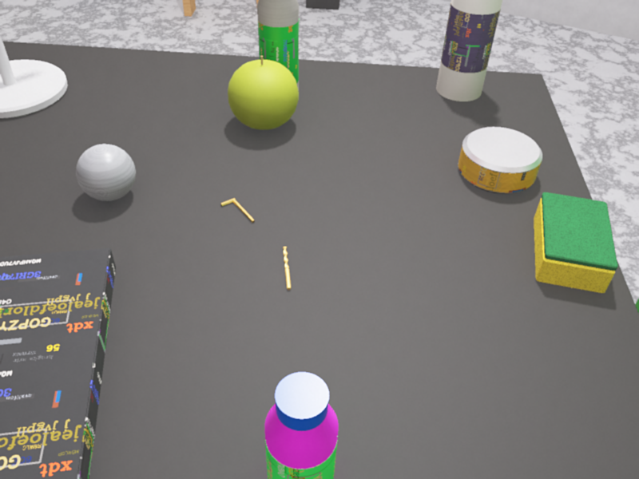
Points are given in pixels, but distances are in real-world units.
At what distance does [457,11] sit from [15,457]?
2.112 feet

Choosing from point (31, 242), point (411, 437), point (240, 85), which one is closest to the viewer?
point (411, 437)

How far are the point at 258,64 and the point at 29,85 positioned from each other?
1.001 ft

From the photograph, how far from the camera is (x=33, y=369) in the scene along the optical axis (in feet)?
1.463

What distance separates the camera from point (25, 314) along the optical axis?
1.585 ft

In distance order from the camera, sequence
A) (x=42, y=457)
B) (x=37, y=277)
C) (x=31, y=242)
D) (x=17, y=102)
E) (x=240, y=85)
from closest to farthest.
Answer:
(x=42, y=457) < (x=37, y=277) < (x=31, y=242) < (x=240, y=85) < (x=17, y=102)

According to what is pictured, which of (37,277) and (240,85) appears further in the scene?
(240,85)

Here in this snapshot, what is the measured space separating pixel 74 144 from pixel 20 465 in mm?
409

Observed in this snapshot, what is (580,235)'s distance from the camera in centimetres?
55.5

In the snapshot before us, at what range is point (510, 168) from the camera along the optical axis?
631mm

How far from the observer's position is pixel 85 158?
593 millimetres

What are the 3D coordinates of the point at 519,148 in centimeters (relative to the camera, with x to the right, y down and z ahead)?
(21.5, -9.8, 65.8)

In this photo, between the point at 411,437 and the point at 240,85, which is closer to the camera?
the point at 411,437

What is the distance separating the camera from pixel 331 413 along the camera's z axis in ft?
1.174

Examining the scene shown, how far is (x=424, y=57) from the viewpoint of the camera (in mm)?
2809

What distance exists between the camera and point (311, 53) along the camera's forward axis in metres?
2.807

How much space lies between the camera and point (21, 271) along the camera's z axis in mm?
518

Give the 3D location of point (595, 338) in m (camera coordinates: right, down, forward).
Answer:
(0.231, 0.083, 0.512)

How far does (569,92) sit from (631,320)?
2328mm

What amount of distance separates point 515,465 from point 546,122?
0.478 m

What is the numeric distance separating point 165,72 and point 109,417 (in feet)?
1.744

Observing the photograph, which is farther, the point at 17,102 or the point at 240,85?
the point at 17,102

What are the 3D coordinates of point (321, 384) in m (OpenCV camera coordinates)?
(0.001, 0.082, 0.347)
